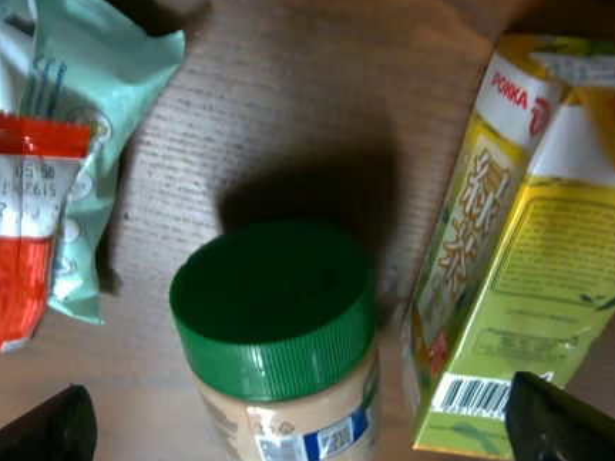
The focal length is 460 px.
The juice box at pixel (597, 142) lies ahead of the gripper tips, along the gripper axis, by 3 cm.
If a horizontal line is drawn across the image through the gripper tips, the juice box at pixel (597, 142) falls above it.
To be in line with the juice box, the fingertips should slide 7 cm right.
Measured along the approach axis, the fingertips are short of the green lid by 5 cm.
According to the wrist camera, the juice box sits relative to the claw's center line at 5 cm up.
